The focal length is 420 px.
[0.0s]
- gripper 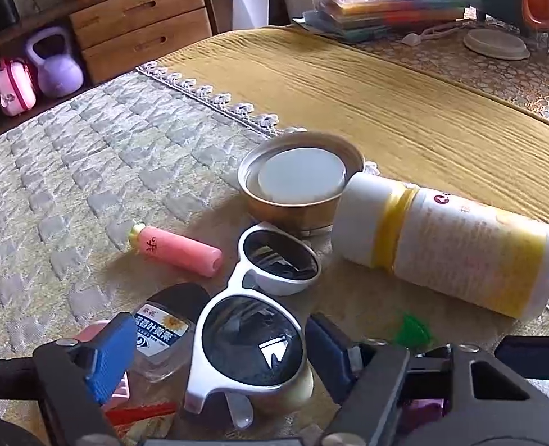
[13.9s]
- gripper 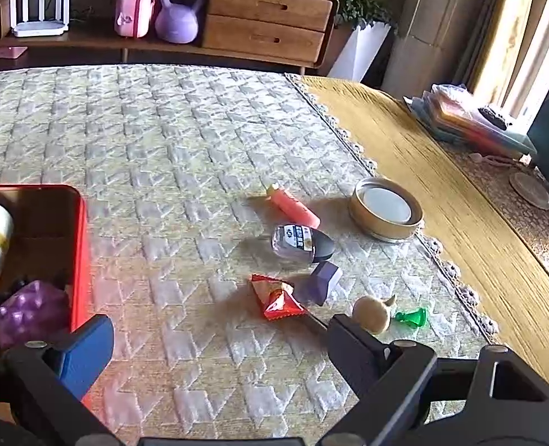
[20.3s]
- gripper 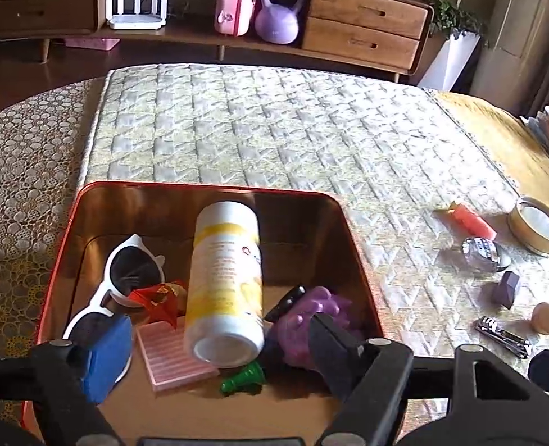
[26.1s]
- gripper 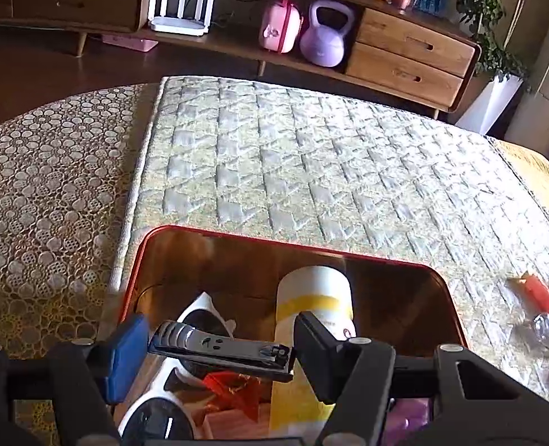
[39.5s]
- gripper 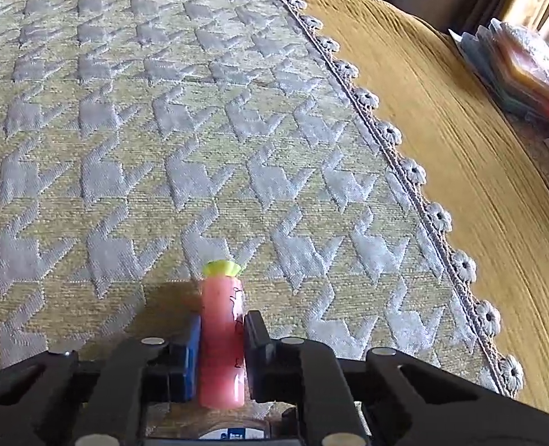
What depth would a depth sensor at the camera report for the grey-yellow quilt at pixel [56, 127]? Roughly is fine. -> It's roughly 20 cm from the lens.
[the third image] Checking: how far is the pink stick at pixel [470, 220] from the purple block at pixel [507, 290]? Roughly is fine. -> Roughly 9 cm in a straight line.
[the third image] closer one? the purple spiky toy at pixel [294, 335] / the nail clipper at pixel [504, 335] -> The nearer one is the purple spiky toy.
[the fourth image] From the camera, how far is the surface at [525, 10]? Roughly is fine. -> Roughly 145 cm from the viewpoint.
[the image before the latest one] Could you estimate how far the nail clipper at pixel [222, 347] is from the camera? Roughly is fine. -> 15 cm.
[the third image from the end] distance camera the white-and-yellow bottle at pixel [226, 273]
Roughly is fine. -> Around 24 cm.
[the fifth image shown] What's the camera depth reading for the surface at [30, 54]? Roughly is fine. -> It's 23 cm away.
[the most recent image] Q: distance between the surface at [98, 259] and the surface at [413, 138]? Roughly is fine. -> ~23 cm
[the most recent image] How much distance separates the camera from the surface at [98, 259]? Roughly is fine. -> Roughly 17 cm.
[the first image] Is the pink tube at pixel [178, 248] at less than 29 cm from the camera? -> yes
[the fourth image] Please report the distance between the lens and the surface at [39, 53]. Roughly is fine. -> 151 cm or so.
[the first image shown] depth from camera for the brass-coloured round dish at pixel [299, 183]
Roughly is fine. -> Around 24 cm.
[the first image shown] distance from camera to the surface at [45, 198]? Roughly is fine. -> I'd estimate 30 cm.
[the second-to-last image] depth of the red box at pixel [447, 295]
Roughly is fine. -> Approximately 23 cm.
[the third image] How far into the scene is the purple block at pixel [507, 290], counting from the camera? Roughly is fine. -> Looks like 33 cm.
